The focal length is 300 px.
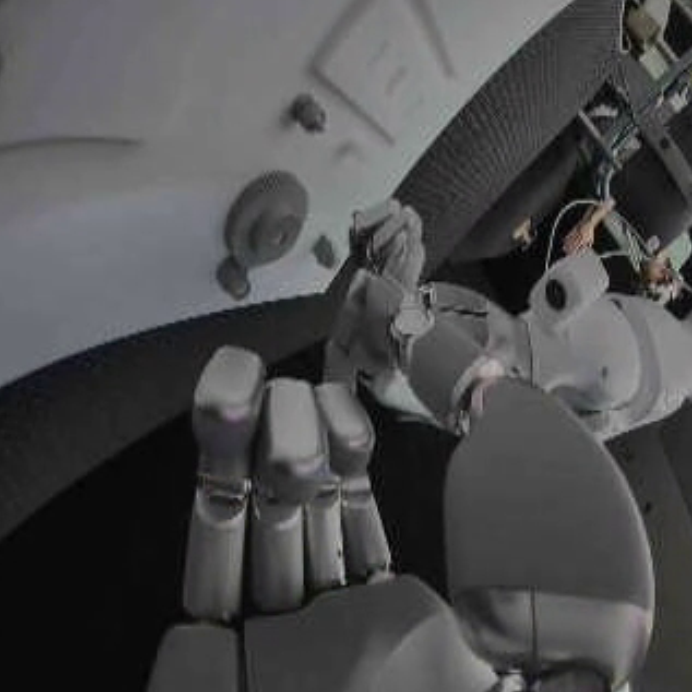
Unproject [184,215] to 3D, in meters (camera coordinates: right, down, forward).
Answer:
(-0.090, -0.060, 0.150)

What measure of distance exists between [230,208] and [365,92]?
9.8cm

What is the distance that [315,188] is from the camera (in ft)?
0.70

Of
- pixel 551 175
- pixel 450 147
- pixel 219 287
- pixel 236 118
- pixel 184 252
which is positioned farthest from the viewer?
pixel 551 175

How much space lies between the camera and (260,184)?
6.70 inches

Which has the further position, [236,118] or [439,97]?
[439,97]

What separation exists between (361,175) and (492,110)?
0.17m

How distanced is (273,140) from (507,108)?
29.1 cm

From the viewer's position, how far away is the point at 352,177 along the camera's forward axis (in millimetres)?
232

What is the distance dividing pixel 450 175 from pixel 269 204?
27.1 cm

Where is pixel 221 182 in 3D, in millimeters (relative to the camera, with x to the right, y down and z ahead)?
(-70, -74, 153)

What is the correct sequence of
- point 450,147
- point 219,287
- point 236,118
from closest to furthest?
point 236,118 → point 219,287 → point 450,147

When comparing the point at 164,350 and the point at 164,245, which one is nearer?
the point at 164,245

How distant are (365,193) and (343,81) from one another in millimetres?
119

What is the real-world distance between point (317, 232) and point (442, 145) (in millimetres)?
151

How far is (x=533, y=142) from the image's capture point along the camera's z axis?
42.3 cm

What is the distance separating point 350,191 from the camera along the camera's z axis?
9.65 inches

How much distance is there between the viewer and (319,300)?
387 mm

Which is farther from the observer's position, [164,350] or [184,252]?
[164,350]

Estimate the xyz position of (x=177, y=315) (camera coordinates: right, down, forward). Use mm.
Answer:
(-122, -21, 200)

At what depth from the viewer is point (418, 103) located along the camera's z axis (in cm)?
19.7

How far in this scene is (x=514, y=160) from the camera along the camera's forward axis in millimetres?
441

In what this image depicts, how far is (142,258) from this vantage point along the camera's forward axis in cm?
14.6
